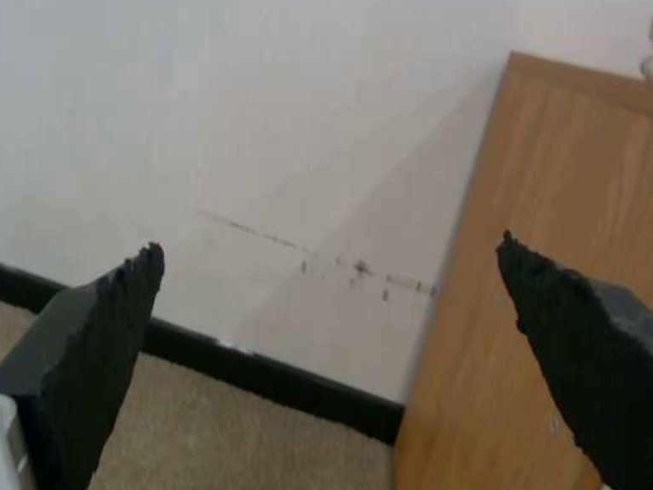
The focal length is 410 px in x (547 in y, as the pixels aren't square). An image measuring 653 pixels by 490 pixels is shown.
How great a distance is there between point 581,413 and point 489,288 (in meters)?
0.325

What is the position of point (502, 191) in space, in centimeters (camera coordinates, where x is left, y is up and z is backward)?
(-17.3, 3.9, -41.9)

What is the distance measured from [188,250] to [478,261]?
389 millimetres

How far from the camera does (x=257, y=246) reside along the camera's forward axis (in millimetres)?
577

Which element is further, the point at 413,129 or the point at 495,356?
the point at 413,129

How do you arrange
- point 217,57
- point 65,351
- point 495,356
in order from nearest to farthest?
1. point 65,351
2. point 495,356
3. point 217,57

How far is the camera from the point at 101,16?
49.5 cm

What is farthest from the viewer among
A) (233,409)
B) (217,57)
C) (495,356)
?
(233,409)

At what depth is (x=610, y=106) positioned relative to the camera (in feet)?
0.908

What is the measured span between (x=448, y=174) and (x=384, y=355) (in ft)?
0.720

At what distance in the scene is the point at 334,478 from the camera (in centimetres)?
57.8

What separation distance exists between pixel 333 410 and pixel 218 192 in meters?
0.308

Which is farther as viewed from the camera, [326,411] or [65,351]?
[326,411]

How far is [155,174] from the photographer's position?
55.6 centimetres

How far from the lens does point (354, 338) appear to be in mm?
611

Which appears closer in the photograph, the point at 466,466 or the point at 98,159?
the point at 466,466

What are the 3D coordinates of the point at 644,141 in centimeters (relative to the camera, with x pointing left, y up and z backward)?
(-17.5, 4.3, -23.9)

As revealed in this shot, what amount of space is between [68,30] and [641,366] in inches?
24.14

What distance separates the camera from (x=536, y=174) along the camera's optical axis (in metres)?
0.355

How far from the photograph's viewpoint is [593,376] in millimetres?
93

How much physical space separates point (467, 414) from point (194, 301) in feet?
1.324

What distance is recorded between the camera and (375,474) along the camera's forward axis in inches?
23.84

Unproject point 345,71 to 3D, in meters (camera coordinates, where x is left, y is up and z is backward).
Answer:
(-0.022, 0.153, -0.492)
